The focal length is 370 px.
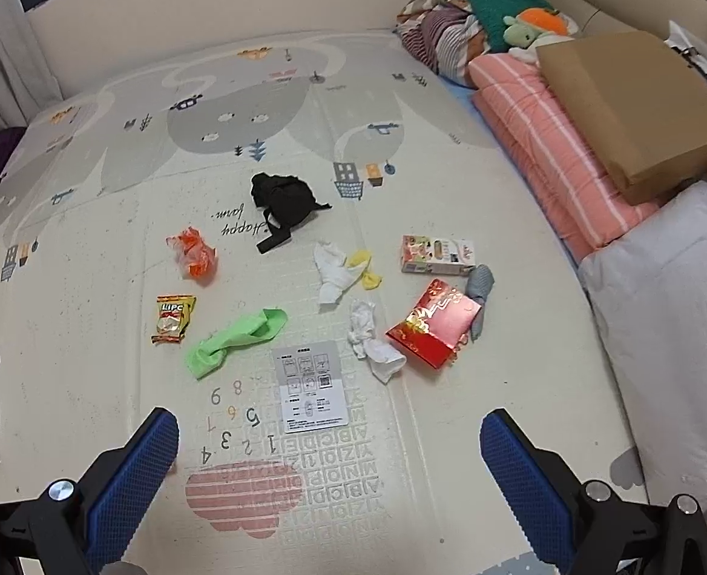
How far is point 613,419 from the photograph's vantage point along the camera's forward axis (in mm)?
474

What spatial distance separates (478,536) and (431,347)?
27.4 cm

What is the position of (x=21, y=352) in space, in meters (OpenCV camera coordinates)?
(-0.632, 0.114, 0.496)

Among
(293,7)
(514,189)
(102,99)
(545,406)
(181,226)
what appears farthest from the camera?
(293,7)

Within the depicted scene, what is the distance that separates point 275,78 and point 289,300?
76.0cm

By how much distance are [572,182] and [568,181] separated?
0.038 feet

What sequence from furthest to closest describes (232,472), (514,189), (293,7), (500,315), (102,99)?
1. (293,7)
2. (102,99)
3. (514,189)
4. (500,315)
5. (232,472)

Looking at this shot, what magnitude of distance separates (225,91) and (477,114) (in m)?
0.700

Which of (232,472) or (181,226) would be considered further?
(181,226)

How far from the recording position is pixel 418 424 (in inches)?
18.74

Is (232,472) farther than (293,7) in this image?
No

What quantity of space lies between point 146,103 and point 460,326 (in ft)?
3.578

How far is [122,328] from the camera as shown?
1.743 feet

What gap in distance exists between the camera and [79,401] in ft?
1.517

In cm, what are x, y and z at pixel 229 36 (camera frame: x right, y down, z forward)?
(-45.8, -97.8, 114.8)

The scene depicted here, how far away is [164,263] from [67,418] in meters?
0.321

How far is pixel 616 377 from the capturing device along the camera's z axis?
50.1cm

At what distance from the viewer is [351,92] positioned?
0.905 metres

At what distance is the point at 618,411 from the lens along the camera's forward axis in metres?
0.480

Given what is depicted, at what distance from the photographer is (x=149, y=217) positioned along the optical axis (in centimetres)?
64.8

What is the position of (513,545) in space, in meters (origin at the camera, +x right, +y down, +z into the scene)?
(0.223, 0.340, 0.381)

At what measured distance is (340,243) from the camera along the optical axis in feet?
2.049

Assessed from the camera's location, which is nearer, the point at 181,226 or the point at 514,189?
the point at 181,226
